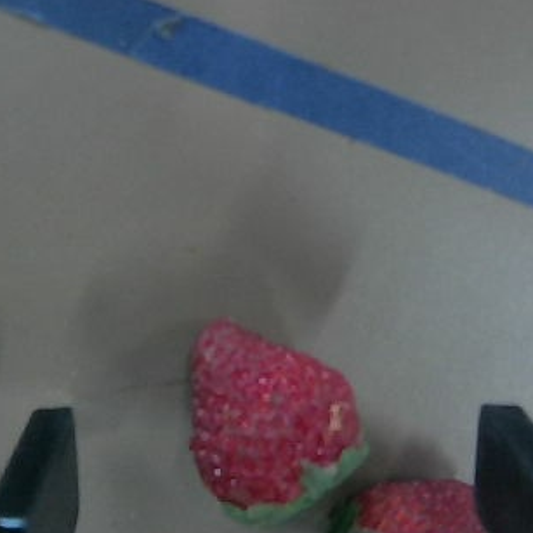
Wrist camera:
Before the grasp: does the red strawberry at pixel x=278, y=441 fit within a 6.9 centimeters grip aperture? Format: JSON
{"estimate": true}
